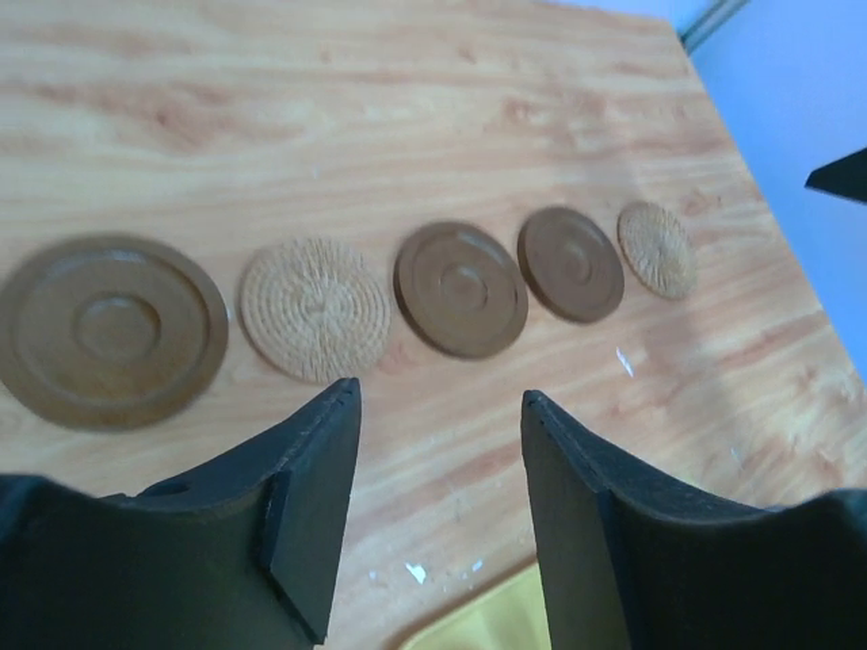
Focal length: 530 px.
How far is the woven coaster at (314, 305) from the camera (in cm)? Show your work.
True size ≈ 9.5 cm
Edges: (241, 310), (390, 310)
Size in the image = 390 - 241 = 149 px
Depth = focal length · true size / size in the image = 530 · 9.5 / 149 = 33.8 cm
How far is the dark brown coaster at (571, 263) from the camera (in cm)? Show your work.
True size ≈ 10.6 cm
Edges: (536, 213), (604, 316)
Size in the image = √((604 - 536)² + (316 - 213)²) = 123 px
Depth = focal length · true size / size in the image = 530 · 10.6 / 123 = 45.7 cm
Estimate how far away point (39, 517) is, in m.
0.036
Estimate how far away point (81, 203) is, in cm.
29.8
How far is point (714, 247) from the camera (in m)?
0.587
